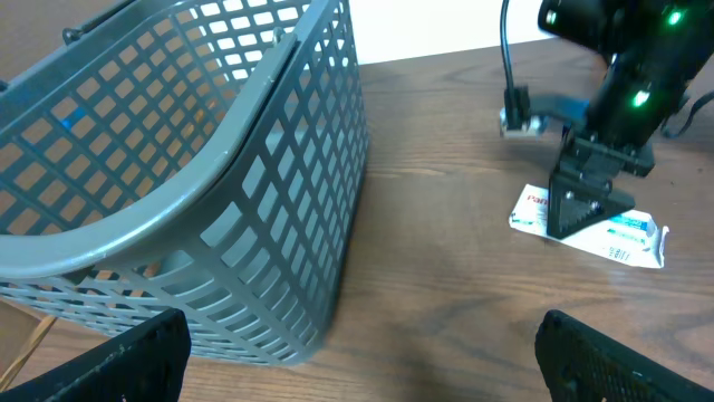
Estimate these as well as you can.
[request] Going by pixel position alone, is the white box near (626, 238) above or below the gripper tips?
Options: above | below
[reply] above
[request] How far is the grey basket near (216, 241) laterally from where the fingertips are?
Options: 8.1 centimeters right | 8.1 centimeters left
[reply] 8.1 centimeters left
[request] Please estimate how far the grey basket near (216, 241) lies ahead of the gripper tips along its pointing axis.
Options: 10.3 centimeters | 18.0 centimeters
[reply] 10.3 centimeters
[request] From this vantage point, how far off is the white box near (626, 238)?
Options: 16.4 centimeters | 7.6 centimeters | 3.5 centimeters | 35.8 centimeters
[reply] 35.8 centimeters
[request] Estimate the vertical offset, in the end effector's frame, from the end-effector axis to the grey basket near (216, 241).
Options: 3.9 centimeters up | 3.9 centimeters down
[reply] 3.9 centimeters down
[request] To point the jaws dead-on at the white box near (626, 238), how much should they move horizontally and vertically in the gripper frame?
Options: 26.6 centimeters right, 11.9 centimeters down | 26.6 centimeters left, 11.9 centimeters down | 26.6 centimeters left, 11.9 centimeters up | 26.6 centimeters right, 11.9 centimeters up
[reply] 26.6 centimeters right, 11.9 centimeters down
